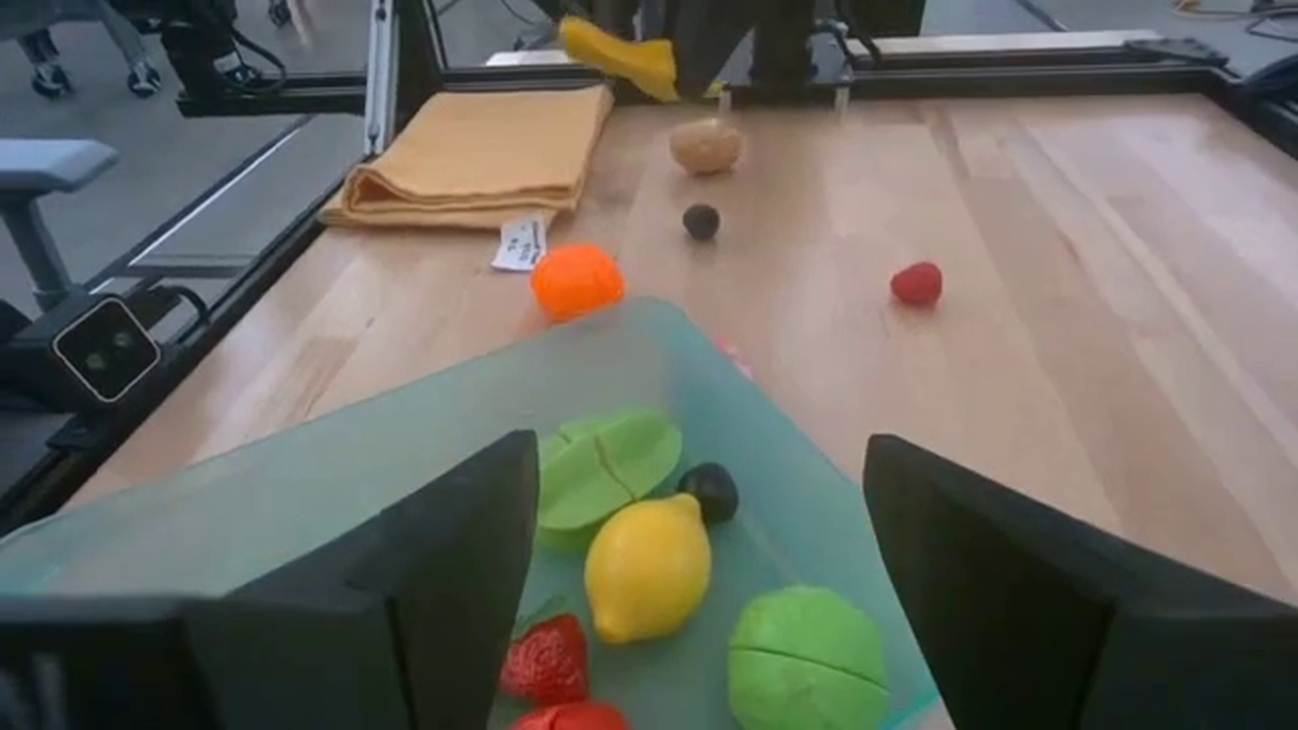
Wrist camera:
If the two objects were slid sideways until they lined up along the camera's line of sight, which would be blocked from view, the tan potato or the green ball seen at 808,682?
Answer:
The tan potato
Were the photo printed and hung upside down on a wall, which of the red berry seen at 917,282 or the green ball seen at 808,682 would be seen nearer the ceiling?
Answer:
The green ball
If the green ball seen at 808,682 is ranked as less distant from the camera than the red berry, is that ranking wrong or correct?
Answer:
Correct
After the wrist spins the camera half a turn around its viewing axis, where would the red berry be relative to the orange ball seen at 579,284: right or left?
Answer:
Left
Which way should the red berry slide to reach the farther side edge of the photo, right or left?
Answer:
Left
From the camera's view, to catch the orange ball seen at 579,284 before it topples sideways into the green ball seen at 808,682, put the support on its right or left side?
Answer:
Right
